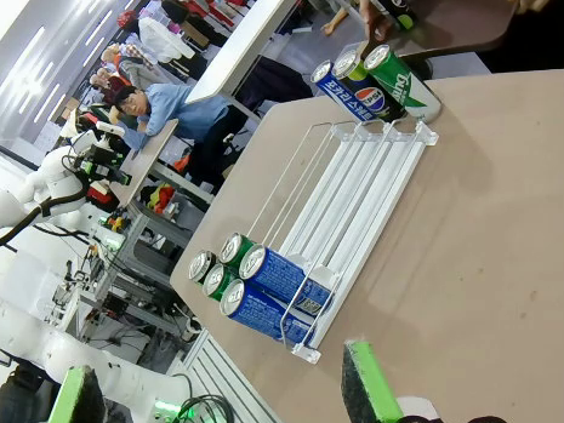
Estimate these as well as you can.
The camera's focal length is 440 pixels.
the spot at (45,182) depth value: 1064 mm
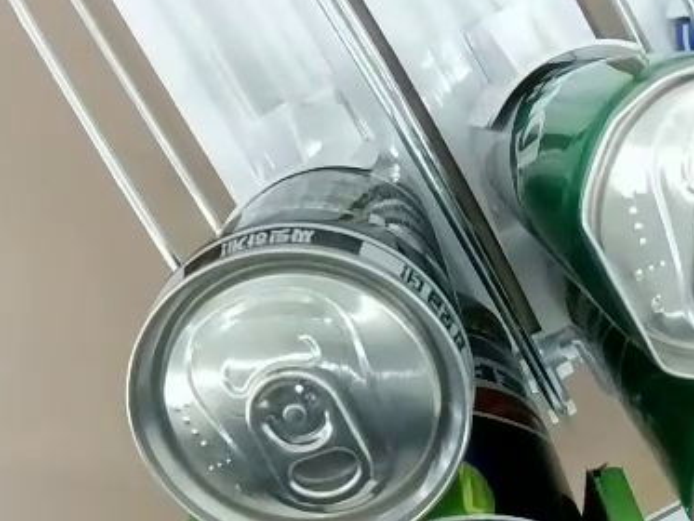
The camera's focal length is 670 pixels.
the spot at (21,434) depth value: 276 mm
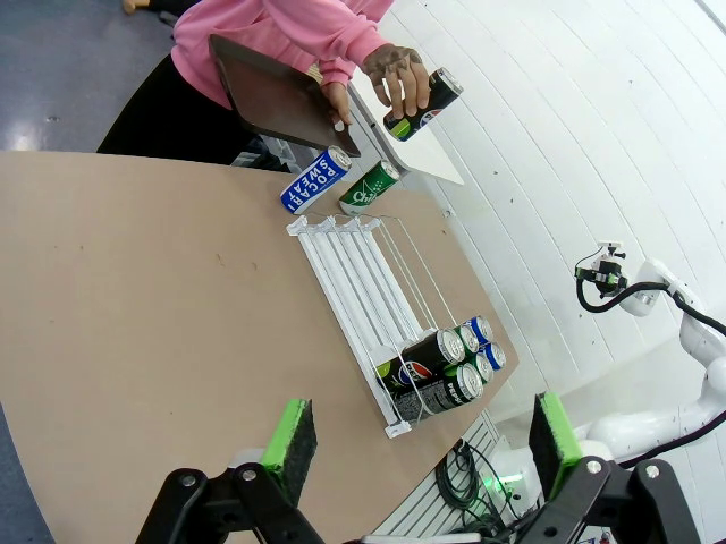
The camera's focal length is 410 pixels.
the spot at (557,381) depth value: 1892 mm
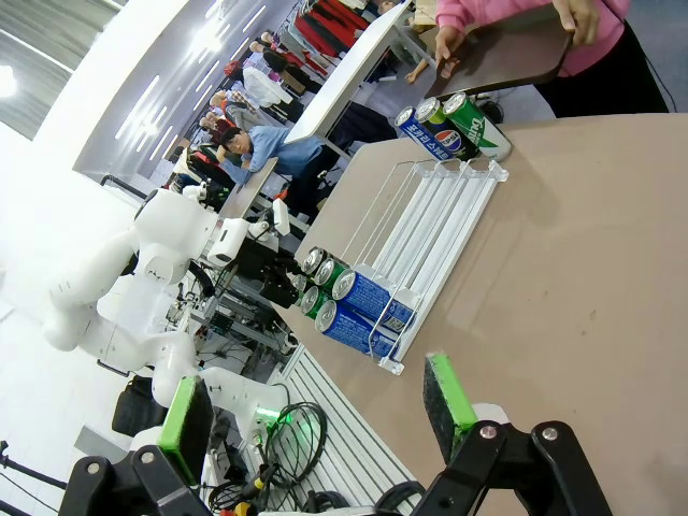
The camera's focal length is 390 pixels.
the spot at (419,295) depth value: 639 mm
